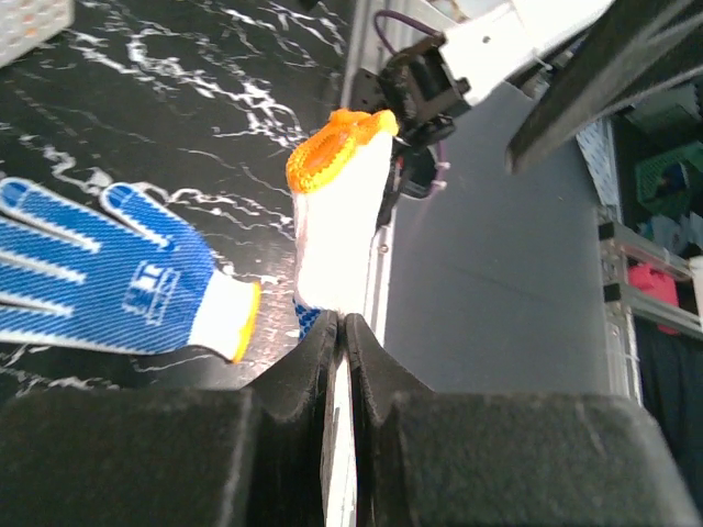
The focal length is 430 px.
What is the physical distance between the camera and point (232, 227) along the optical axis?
40.7cm

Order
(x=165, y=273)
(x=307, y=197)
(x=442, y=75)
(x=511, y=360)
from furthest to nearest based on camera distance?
(x=511, y=360) > (x=442, y=75) > (x=165, y=273) > (x=307, y=197)

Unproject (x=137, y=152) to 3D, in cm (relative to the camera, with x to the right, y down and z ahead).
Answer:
(-18.2, -10.2, 38.0)

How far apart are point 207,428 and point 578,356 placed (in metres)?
0.69

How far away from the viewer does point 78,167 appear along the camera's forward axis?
352 millimetres

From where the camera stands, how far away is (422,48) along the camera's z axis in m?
0.38

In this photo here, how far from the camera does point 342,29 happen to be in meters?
0.55

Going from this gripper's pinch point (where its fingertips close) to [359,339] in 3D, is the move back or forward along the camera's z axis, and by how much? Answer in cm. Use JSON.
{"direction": "back", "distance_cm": 3.6}

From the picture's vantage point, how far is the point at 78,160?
0.35 m

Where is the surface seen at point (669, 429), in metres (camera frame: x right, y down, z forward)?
(0.522, 0.260, 0.681)

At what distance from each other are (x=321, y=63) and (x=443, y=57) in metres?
0.19

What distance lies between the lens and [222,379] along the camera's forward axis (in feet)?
1.21

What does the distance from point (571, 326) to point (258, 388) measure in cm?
65.7

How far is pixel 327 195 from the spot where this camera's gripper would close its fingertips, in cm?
4.4

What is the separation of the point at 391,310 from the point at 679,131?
131.26 inches

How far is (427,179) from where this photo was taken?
55.3 cm

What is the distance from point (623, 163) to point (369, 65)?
286.0cm

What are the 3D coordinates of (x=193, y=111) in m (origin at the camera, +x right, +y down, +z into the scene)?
(-0.145, -0.152, 0.416)

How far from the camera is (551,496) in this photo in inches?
1.16

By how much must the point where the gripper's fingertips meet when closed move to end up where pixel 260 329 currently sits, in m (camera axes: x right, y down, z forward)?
(-0.075, 0.039, 0.247)

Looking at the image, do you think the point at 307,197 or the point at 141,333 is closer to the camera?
the point at 307,197

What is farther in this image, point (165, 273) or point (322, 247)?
point (165, 273)

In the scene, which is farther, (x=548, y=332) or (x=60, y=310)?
(x=548, y=332)

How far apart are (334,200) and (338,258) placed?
0.02m

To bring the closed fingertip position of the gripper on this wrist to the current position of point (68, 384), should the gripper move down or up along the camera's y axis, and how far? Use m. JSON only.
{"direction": "down", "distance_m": 0.068}

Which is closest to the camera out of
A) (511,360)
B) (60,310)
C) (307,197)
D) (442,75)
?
(307,197)

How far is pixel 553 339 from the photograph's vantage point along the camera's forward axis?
600 millimetres
